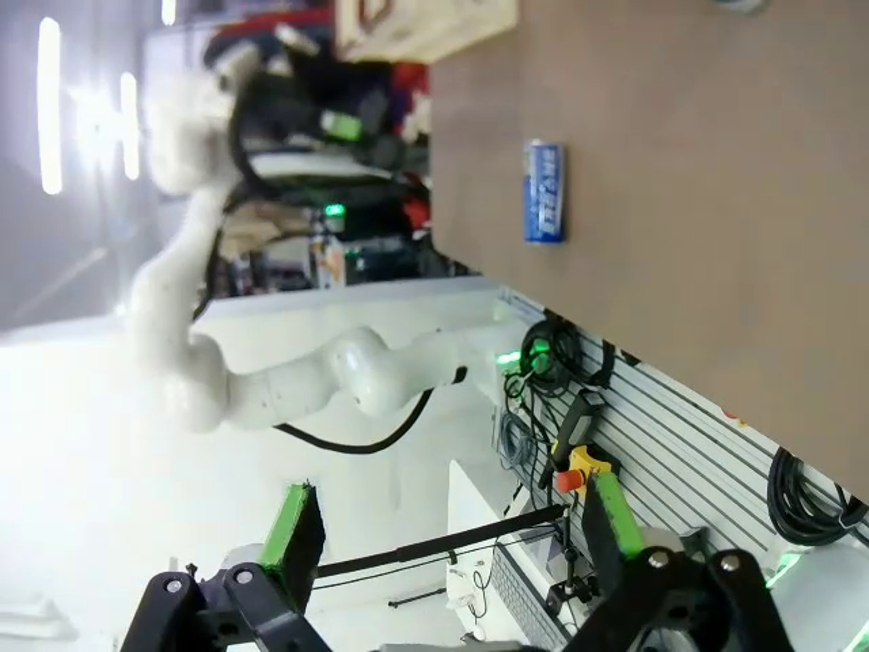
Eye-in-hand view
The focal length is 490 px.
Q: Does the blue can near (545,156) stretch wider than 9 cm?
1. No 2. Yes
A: 1
